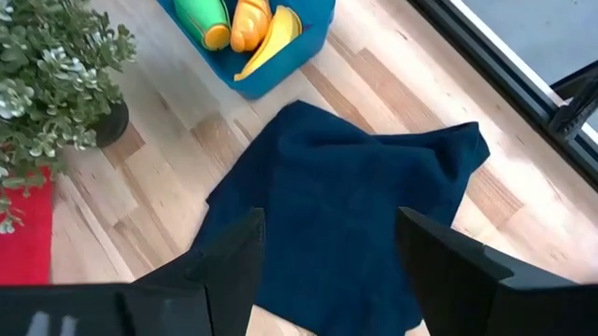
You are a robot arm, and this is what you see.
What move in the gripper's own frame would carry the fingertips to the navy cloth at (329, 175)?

Go 12 mm to the right, 51 mm down and 170 mm forward.

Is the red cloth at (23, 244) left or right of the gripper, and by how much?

That's 289 mm to the left.

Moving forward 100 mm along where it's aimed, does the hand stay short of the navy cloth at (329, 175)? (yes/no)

yes

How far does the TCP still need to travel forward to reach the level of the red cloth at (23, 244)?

155 mm.

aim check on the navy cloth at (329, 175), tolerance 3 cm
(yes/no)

no

